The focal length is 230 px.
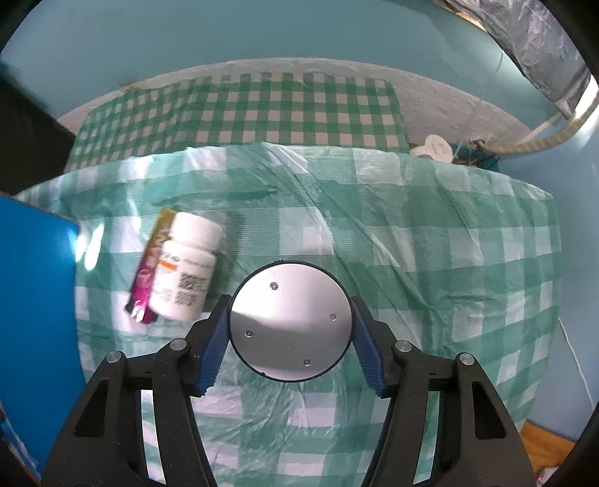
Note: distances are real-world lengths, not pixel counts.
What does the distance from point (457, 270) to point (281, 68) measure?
2.168 feet

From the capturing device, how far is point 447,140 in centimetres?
73.6

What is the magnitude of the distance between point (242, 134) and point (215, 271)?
481 millimetres

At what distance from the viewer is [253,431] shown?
11.9cm

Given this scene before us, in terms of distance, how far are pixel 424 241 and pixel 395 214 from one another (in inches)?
1.09

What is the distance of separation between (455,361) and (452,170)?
0.475 feet

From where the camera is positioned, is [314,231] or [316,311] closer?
[316,311]

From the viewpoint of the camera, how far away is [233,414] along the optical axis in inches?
4.77

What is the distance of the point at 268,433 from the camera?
0.12 metres

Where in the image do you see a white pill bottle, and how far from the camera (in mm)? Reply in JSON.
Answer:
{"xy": [187, 266], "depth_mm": 108}

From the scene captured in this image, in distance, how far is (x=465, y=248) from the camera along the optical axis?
0.440ft

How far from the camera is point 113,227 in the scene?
142 mm

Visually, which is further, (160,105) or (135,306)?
(160,105)

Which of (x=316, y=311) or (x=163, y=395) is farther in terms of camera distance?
(x=316, y=311)

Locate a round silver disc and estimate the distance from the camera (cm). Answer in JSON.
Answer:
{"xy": [291, 322], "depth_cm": 10.4}

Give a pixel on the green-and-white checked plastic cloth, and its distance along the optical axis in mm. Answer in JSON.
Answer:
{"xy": [429, 263], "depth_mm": 134}

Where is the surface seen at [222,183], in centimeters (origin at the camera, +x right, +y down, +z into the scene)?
(-4.4, -3.9, 14.4)

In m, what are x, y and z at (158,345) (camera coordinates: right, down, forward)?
(-0.090, 0.071, 0.129)

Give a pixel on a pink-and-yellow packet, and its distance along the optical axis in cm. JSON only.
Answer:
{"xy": [148, 269], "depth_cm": 12.7}

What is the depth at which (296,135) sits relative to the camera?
20.50 inches

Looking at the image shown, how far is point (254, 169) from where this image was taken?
0.475 feet
